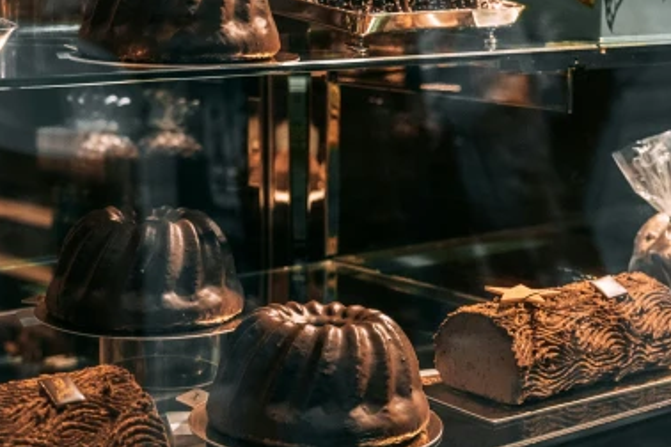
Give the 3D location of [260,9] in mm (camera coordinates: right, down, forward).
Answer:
(-81, -231, 1664)

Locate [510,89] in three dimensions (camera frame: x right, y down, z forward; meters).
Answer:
(0.24, -0.18, 2.12)

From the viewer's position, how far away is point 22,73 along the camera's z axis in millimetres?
1472

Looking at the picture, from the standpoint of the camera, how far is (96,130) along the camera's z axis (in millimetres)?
1908

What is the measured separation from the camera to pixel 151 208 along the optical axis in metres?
1.93

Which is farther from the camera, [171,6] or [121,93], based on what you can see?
[121,93]

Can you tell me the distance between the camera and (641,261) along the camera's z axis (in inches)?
87.7

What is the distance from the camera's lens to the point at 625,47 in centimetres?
208

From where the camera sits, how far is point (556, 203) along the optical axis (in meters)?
2.42

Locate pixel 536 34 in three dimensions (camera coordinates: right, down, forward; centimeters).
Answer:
(26, -25, 203)

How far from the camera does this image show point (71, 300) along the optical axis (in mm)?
1798

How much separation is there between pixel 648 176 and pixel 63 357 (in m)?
0.97

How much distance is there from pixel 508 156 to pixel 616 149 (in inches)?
6.5

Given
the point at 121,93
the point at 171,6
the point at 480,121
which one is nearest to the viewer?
the point at 171,6

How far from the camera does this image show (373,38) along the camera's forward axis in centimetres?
178

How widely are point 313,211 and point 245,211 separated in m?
0.14

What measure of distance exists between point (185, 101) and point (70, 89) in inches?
10.4

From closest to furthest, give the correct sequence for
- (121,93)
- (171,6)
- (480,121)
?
1. (171,6)
2. (121,93)
3. (480,121)

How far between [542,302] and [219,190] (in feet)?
1.52

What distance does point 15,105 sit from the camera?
176cm

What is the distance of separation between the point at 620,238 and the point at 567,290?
0.35 meters

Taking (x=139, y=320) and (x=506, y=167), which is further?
(x=506, y=167)

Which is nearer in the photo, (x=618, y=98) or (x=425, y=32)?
(x=425, y=32)
